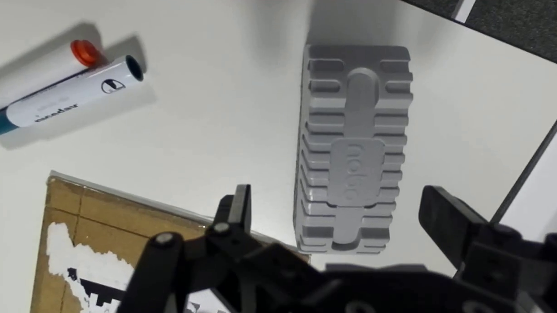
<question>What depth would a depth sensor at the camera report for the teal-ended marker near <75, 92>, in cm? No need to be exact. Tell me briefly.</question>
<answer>I'd say 20cm.</answer>
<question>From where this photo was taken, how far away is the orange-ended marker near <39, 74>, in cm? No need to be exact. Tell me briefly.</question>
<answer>Somewhere near 20cm.</answer>
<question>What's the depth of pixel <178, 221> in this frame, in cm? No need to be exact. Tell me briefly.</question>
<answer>It's about 24cm away.</answer>
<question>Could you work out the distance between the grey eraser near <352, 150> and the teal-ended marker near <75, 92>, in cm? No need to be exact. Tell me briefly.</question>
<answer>Roughly 18cm.</answer>
